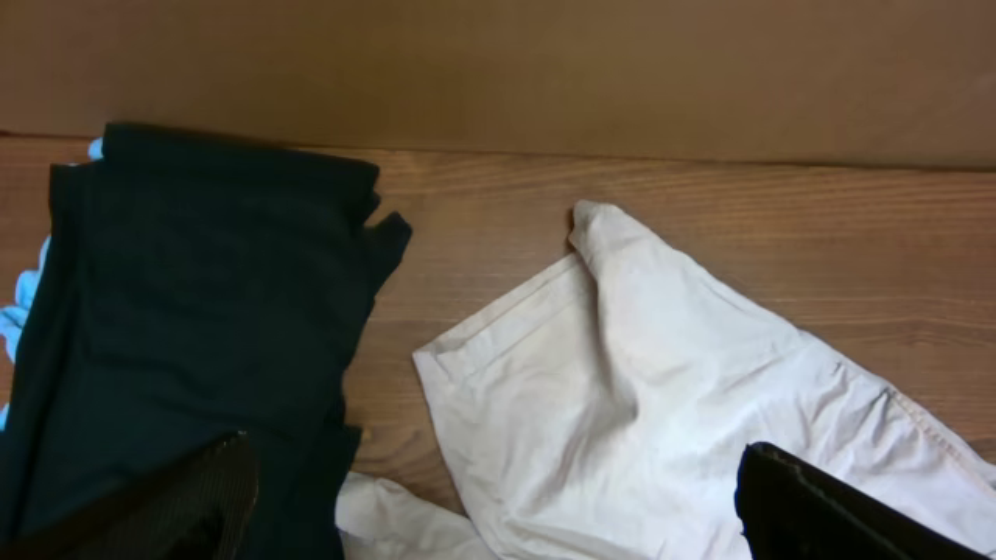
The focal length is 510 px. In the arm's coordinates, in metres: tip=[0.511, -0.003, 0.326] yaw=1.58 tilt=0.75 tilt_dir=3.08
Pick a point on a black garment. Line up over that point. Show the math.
Black garment: pixel (220, 266)
Spot straight below the gripper: (468, 440)
Offset right in the picture: about -0.208 m
Offset up in the picture: about 0.134 m
Picture right, in the arm's axes = (cos(yaw), sin(yaw)) = (cos(1.58), sin(1.58)) = (-0.009, 1.000)
Picture up, in the arm's axes = (-sin(yaw), cos(yaw)) = (-1.000, -0.009)
Move = offset right * picture right + offset up * picture up = -0.208 * (-0.009, 1.000) + 0.134 * (-1.000, -0.009) = (-0.132, -0.209) m
New position = tip + move = (0.511, -0.003) + (-0.132, -0.209) = (0.379, -0.212) m
Distance to move = sqrt((-0.132)^2 + (-0.209)^2) = 0.247 m
Lined up before the move (within 0.02 m)? 0.247 >= 0.02, so no
